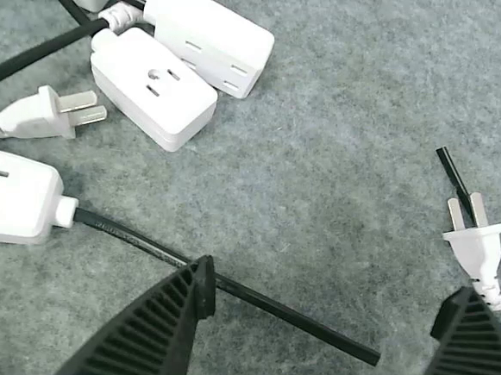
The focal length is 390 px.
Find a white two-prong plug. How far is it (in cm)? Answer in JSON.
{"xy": [477, 246], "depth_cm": 17.4}
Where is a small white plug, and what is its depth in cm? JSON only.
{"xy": [46, 114], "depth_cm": 14.8}
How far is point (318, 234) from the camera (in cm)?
17.8
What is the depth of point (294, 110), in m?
0.198
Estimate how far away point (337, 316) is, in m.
0.168
